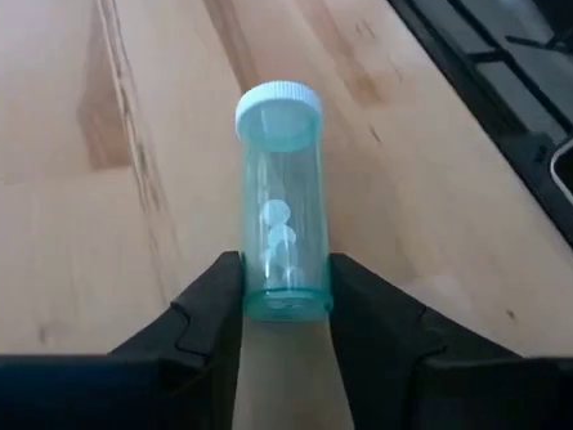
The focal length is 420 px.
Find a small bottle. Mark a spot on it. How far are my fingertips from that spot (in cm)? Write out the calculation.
Where the fingertips would meet: at (292, 274), depth ≈ 11.0 cm
Small bottle: at (278, 107), depth ≈ 11.5 cm
Ahead = object depth - fingertip depth = 11.5 - 11.0 = 0.5 cm
Right of the fingertips ≈ -0.3 cm
Down from the fingertips ≈ -4.5 cm
Distance = √(ahead² + right² + down²) = √(0.5² + (-0.3)² + (-4.5)²) = 4.5 cm
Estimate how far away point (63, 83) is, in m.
0.140
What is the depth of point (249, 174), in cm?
11.4
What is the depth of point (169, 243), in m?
0.116
